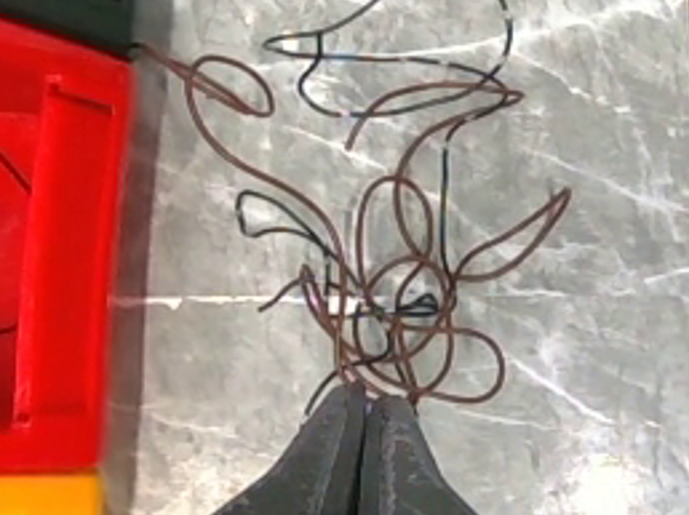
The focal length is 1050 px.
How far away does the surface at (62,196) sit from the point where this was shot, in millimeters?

301 mm

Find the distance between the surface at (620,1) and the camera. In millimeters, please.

346 mm

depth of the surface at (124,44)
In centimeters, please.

31.5 cm

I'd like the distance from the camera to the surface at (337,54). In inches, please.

13.6 in

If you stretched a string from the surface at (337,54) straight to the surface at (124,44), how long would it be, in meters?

0.070 m

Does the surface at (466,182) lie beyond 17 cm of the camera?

yes

